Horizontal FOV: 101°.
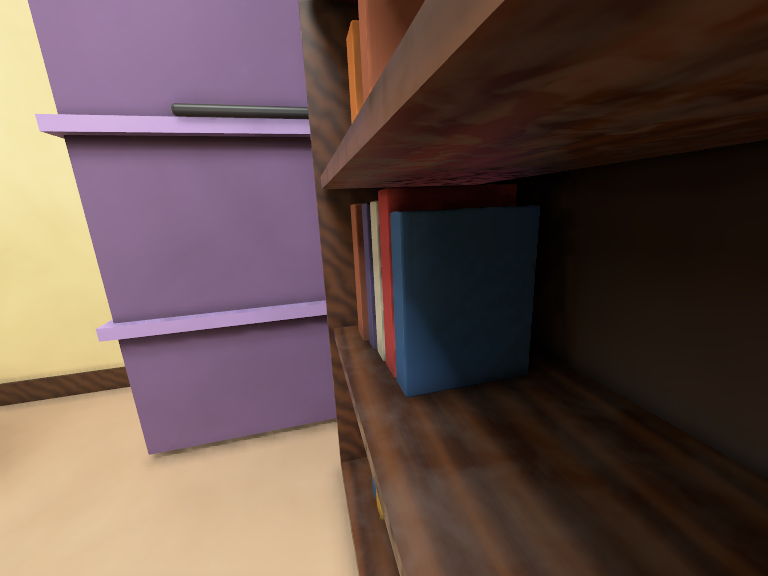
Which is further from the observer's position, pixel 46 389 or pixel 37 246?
pixel 46 389

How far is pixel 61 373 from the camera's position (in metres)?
1.14

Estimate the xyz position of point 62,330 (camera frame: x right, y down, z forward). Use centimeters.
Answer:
(-112.7, 14.9, 111.4)

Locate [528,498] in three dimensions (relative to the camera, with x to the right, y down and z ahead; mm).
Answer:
(120, 175, 264)

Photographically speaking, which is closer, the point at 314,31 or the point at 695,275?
the point at 695,275

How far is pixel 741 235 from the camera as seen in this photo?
27.6 cm

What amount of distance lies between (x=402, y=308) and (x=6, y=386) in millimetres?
1539

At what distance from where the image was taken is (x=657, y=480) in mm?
275

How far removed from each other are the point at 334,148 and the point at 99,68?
499 millimetres

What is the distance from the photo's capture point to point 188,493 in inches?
28.51

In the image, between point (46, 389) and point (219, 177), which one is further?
point (46, 389)

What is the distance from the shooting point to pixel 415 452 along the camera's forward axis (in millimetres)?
319

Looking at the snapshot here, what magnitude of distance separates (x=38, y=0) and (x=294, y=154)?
502mm

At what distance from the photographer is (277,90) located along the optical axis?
0.71 metres

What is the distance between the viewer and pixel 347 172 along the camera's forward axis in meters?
0.34

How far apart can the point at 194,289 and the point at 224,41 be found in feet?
1.77

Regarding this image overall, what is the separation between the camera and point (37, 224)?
103.0cm

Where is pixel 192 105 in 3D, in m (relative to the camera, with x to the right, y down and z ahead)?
(-0.388, -0.370, 0.644)

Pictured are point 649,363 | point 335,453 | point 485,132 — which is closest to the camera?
point 485,132

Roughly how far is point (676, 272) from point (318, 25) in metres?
0.64

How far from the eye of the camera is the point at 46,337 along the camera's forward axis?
1.11 meters

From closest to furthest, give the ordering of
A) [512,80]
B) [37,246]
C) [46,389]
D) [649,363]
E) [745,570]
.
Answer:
1. [512,80]
2. [745,570]
3. [649,363]
4. [37,246]
5. [46,389]

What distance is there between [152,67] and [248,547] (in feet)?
3.16
